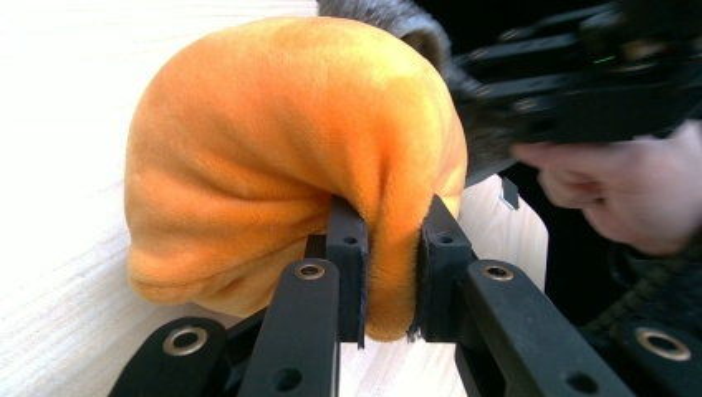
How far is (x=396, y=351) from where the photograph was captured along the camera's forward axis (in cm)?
19.6

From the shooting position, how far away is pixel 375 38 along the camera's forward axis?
8.0 centimetres

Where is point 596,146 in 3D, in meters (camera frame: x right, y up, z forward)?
(0.117, 0.025, 0.170)

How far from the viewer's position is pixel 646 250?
214 millimetres

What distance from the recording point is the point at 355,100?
0.076 meters

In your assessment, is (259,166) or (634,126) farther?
(634,126)

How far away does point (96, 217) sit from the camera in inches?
5.97

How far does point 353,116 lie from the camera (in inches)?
3.05

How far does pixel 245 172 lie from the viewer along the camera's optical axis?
3.50 inches

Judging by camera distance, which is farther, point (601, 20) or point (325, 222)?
point (601, 20)

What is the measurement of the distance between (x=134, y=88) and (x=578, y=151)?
238mm

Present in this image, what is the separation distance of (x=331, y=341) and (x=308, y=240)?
4.1 cm

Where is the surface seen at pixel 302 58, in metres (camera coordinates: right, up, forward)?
(-0.011, 0.031, 0.078)

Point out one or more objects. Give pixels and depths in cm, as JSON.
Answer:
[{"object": "orange plush", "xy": [274, 141], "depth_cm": 8.3}]

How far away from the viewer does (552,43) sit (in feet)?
0.592

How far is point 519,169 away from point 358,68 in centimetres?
41.9
